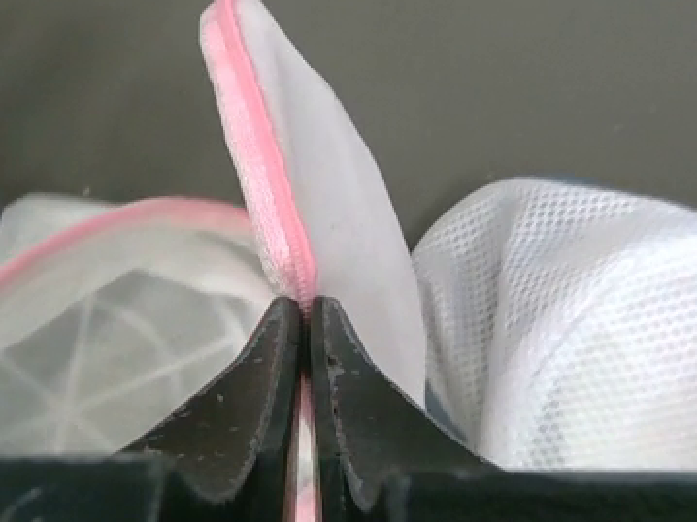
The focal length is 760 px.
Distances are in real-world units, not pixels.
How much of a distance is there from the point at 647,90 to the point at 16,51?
324 mm

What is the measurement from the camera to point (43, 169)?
0.324 metres

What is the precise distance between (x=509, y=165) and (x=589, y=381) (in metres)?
0.146

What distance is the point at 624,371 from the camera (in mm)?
261

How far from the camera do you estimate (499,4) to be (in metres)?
0.408

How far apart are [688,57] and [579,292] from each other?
23.7cm

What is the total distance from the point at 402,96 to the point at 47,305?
0.647ft

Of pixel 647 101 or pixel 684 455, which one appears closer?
pixel 684 455

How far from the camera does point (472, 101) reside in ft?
1.265

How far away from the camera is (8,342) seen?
10.56 inches

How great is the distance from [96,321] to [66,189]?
7.5 cm

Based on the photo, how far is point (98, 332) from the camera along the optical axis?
0.280 metres

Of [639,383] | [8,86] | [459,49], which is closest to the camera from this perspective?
[639,383]

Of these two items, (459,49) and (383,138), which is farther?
(459,49)

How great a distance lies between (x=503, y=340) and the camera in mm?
278

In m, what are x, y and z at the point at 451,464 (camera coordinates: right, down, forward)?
(0.010, 0.019, 0.074)

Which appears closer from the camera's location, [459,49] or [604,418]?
[604,418]

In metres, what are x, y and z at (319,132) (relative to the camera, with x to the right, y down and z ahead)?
(-0.007, -0.029, 0.170)

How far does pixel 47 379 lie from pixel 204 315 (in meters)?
0.060

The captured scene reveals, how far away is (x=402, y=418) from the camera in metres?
0.089

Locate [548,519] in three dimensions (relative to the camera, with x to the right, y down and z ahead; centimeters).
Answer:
(0.9, 1.1, 3.3)

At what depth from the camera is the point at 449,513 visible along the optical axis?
1.31 inches

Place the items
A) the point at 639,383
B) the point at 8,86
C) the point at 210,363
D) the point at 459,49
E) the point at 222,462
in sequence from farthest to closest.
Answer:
the point at 459,49, the point at 8,86, the point at 210,363, the point at 639,383, the point at 222,462
